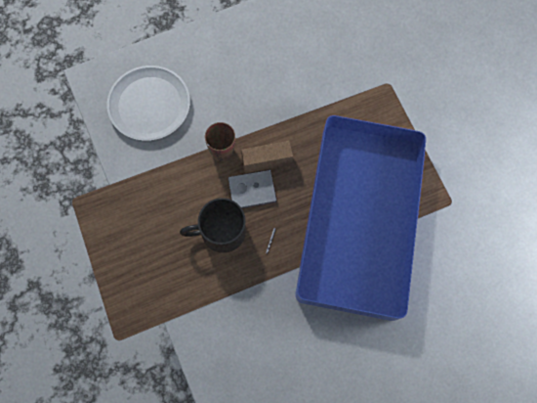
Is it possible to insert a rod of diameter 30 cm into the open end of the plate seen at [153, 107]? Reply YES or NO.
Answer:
NO
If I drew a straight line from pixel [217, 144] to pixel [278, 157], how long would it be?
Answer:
14 cm
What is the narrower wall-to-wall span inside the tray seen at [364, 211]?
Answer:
19 cm
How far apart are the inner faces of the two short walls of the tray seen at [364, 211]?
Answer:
36 cm
